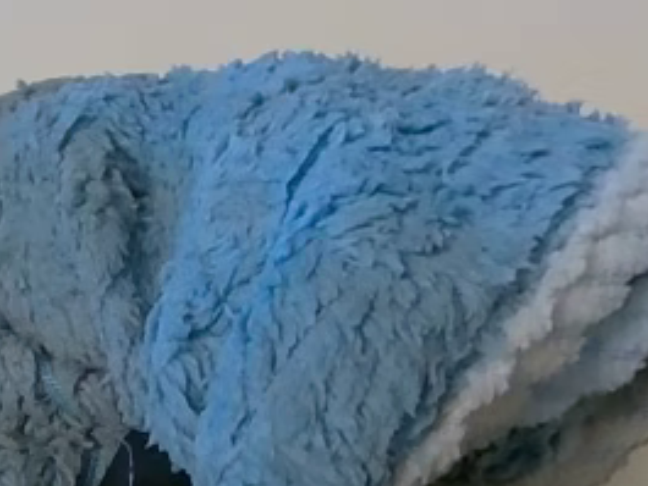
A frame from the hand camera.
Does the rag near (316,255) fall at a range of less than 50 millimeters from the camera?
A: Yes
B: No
B
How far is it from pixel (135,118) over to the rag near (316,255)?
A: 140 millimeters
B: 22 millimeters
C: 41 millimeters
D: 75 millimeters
C
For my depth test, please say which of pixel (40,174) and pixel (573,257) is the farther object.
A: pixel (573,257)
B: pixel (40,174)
B
